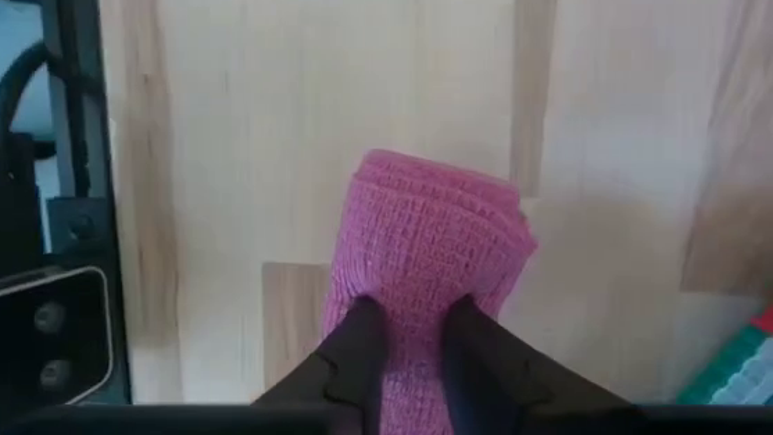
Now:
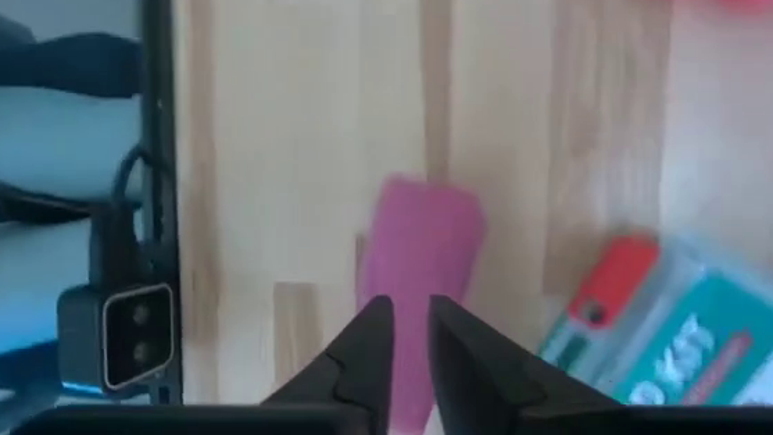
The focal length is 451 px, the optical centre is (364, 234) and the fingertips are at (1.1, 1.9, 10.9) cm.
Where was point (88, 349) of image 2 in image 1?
out of view
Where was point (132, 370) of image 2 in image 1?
[35, 401]
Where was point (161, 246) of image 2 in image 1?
[88, 207]
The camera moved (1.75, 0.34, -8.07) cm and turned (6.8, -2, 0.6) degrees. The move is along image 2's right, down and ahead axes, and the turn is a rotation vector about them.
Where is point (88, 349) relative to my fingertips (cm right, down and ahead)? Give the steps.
Match in image 1: out of view, so can't triangulate
Depth by eye ≈ 19.6 cm
Right of the camera ≈ -12.2 cm
Down from the camera ≈ 5.0 cm
From the fingertips = (right, down, depth) − fingertips = (-12.2, 5.0, 19.6) − (1.1, 1.9, 10.9) = (-13.3, 3.1, 8.7) cm
If I closed now, would that point be between the fingertips? no
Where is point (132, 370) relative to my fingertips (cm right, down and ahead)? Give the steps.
Match in image 1: (35, 401)
Lens distortion: small
Corrected for the turn = (35, 401) rotated by (-6.8, 2, -0.6) degrees = (44, 463)
Disparity in y = 463 − 370 = 93 px
Pixels from centre = 463 − 234 = 229 px
Depth = (focal length × move down − pixels from centre × move ahead) / disparity = (451 × 0.34 − 229 × (-8.07)) / 93 = (153.34 − (-1848.03)) / 93 = 2001.37 / 93 = 21.5 cm
Right of the camera = (x − centre x) × depth / focal length = (132 − 364) × 21.5 / 451 = -11.1 cm
Down from the camera = (y − centre y) × depth / focal length = (370 − 234) × 21.5 / 451 = 6.5 cm
From the fingertips = (right, down, depth) − fingertips = (-11.1, 6.5, 21.5) − (1.1, 1.9, 10.9) = (-12.2, 4.6, 10.6) cm
If I closed now, would that point be between the fingertips? no
